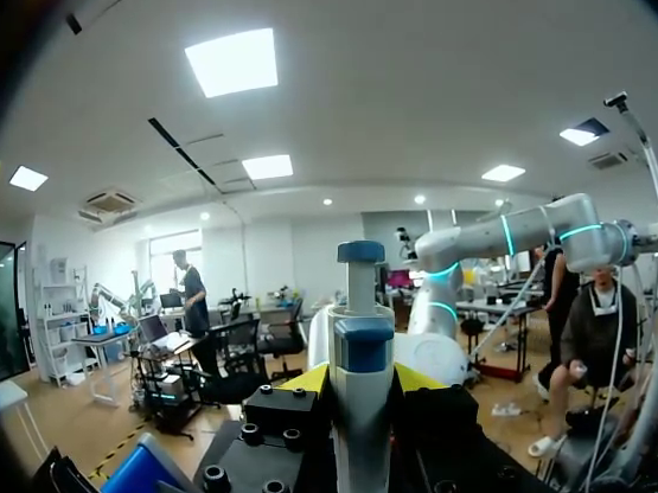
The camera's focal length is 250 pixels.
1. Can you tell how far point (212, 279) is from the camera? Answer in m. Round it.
Point (212, 279) is at a depth of 5.04 m.
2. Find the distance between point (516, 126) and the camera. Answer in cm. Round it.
Seen from the camera, point (516, 126) lies at a depth of 204 cm.
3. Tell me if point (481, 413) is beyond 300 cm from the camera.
No
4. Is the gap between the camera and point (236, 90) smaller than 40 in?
No
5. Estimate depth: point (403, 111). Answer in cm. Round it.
Looking through the camera, point (403, 111) is about 213 cm away.
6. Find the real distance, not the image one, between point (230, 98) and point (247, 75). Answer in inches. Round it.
Taking depth into account, point (230, 98) and point (247, 75) are 14 in apart.
